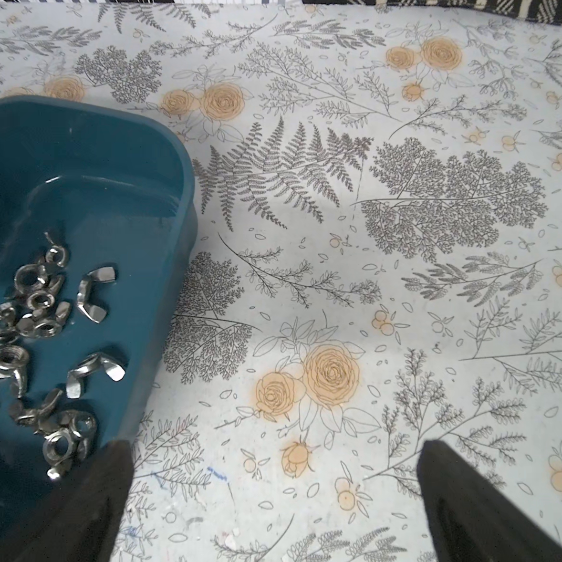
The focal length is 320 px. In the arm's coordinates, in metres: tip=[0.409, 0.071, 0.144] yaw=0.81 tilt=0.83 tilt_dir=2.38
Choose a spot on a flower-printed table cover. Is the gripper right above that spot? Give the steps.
Flower-printed table cover: at (433, 284)
Where the gripper would land: (275, 431)
Error right in the image ≈ 0.118 m
Error up in the image ≈ 0.095 m
Image right, in the arm's axes = (cos(yaw), sin(yaw)) = (cos(0.81), sin(0.81)) = (0.689, 0.724)
Image up, in the arm's axes = (-sin(yaw), cos(yaw)) = (-0.724, 0.689)
Move = error right · image right + error up · image up = 0.118 · (0.689, 0.724) + 0.095 · (-0.724, 0.689) = (0.013, 0.151) m
New position = tip + move = (0.409, 0.071) + (0.013, 0.151) = (0.422, 0.222) m
Length of the move = √(0.013² + 0.151²) = 0.152 m
Lined up (within 0.02 m)? 0.152 ≥ 0.02, so no
